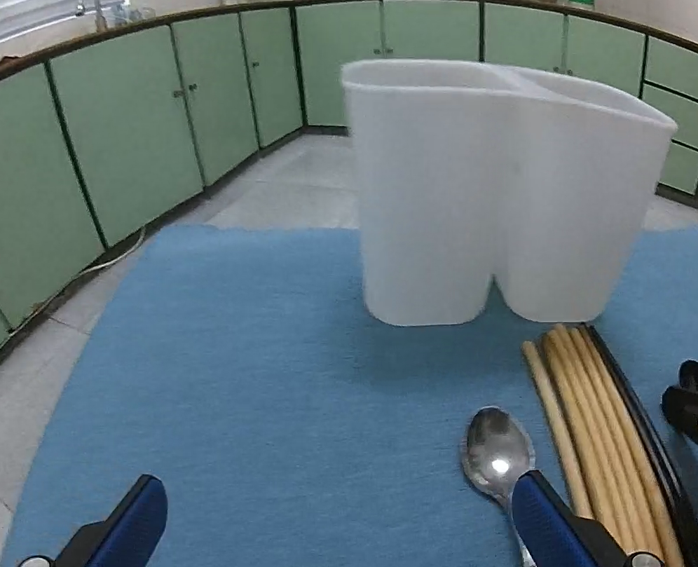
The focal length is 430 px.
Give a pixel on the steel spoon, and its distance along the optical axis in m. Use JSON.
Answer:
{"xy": [498, 458], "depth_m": 0.149}

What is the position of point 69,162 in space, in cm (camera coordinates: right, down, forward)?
(-82.9, -39.9, 106.6)

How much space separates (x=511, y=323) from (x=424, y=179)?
100mm

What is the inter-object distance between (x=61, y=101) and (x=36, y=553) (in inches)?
51.05

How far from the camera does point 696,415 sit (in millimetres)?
138

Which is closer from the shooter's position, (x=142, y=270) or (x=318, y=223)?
(x=142, y=270)

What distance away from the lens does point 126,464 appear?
0.523 feet

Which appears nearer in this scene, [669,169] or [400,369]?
[400,369]

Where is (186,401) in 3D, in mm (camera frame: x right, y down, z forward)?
(-77, 54, 187)

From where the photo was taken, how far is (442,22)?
5.440 feet

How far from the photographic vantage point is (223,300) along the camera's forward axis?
0.817ft

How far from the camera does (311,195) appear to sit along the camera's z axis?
1584 millimetres

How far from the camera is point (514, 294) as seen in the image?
0.218 metres

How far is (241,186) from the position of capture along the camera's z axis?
1.731 m

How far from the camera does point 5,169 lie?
86.6 centimetres

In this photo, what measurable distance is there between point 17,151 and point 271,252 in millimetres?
1111

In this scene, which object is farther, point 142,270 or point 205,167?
point 205,167

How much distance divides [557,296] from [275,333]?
149 mm
